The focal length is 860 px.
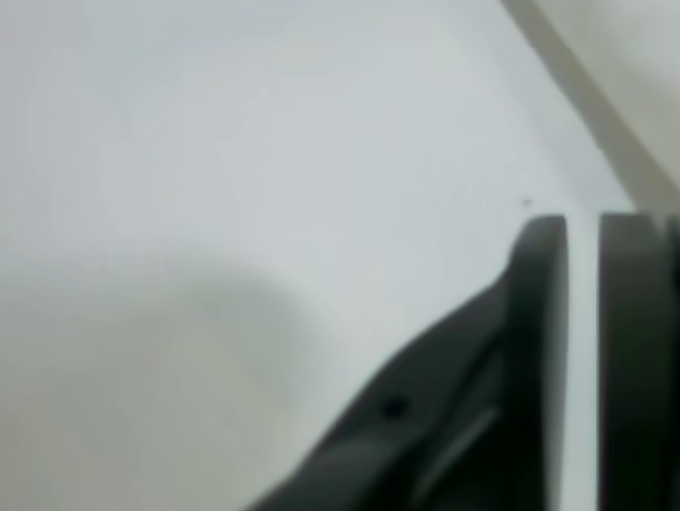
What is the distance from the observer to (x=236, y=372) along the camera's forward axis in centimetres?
20.6

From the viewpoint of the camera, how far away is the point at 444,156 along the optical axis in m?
0.212

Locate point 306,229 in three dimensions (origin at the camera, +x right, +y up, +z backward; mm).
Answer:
(-6, 6, -213)

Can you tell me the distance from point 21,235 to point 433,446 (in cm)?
16.1

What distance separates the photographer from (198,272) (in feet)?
0.702

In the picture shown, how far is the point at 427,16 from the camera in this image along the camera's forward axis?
222 mm

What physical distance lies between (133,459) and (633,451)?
141 mm

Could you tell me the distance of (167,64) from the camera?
9.01 inches

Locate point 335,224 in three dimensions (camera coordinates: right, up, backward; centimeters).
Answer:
(0.0, 0.7, -21.2)

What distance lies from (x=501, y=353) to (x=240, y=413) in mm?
120

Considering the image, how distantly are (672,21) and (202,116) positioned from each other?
117 mm

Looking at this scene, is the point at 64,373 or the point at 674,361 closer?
the point at 674,361

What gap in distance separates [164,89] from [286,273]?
0.053 m

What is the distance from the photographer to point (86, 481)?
205 mm

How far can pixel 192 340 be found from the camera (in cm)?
21.0

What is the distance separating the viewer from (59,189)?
0.224 meters

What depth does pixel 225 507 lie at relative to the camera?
0.651 feet

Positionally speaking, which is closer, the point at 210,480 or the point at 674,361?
the point at 674,361

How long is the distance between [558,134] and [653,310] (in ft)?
0.413

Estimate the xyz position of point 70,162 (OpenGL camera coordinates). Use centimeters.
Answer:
(-5.8, 2.0, -22.6)
